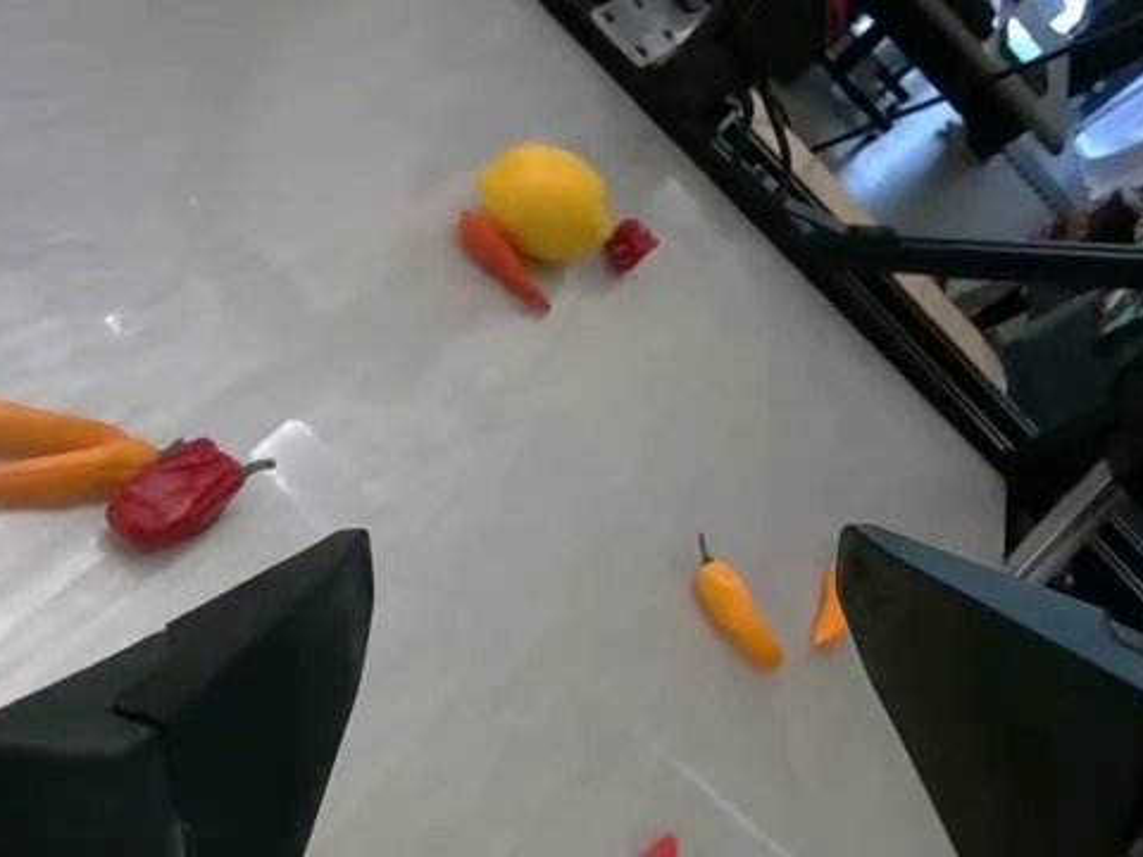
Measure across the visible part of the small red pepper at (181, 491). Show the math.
True span ≈ 3.5 cm
Opposite edges: (128, 542), (224, 453)
Span in the image = √((224 − 128)² + (542 − 453)²) = 131 px
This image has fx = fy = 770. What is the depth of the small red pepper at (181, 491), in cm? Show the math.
Distance from the camera = focal length × true span / span in the image = 770 × 3.5 / 131 = 20.6 cm
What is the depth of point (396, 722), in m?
0.240
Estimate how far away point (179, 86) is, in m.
0.312
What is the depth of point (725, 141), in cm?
53.1
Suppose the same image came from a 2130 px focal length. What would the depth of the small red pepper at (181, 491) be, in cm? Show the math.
Distance from the camera = focal length × true span / span in the image = 2130 × 3.5 / 131 = 56.9 cm
